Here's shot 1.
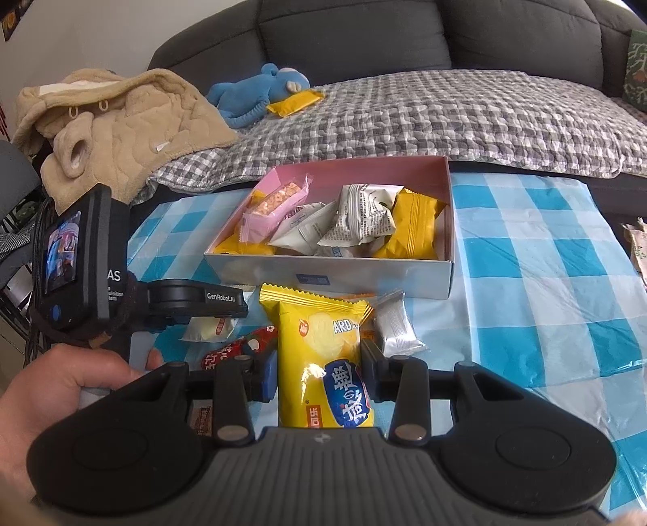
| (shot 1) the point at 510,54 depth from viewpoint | 563 millimeters |
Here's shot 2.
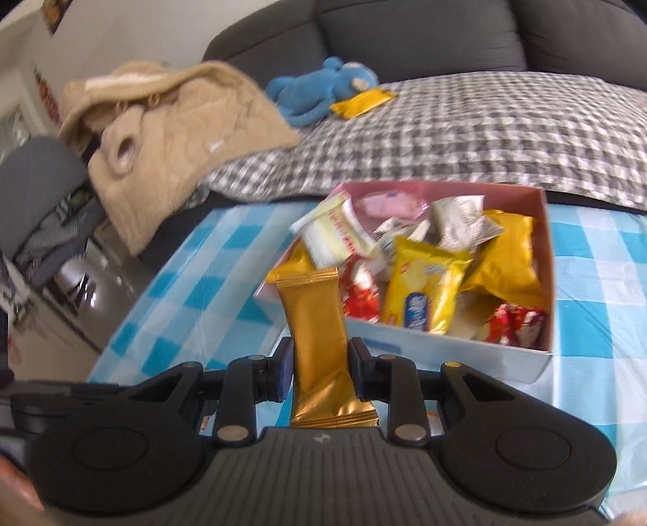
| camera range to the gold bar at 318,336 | 130 millimeters |
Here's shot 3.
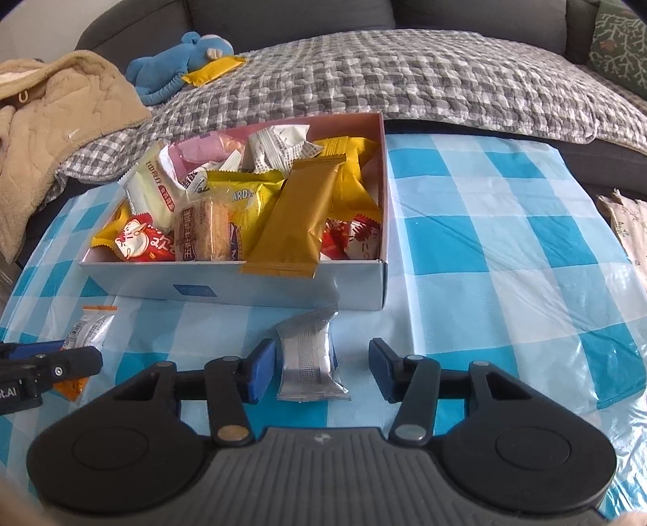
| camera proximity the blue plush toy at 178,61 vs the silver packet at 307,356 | the silver packet |
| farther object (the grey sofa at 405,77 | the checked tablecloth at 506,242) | the grey sofa |
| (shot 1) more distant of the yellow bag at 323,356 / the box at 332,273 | the box |
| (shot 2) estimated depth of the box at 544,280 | 189 millimeters |
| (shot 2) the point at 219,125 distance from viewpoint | 677 millimeters |
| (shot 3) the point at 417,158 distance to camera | 277 millimeters |
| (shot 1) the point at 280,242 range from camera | 300 millimeters |
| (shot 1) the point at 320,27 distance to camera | 689 millimeters |
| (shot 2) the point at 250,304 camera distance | 348 millimeters |
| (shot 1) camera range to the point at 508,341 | 204 millimeters |
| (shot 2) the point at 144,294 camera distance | 455 millimeters |
